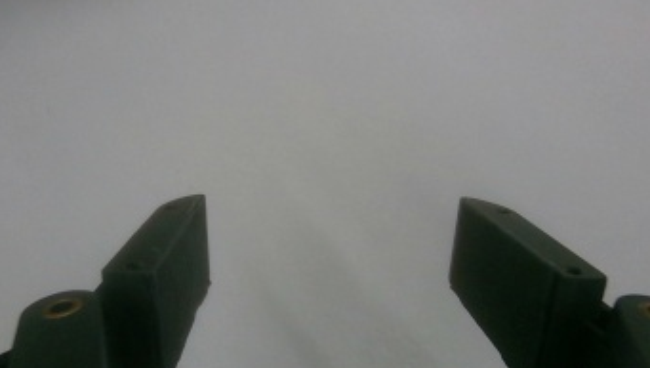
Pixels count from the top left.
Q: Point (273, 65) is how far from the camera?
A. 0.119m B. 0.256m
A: B
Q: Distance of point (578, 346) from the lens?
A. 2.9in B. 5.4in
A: A
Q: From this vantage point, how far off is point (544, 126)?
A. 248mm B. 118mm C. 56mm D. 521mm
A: A
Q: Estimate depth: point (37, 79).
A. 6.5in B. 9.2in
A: B
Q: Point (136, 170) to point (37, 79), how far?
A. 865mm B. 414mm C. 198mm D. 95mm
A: D
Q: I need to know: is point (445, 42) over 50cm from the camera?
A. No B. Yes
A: A
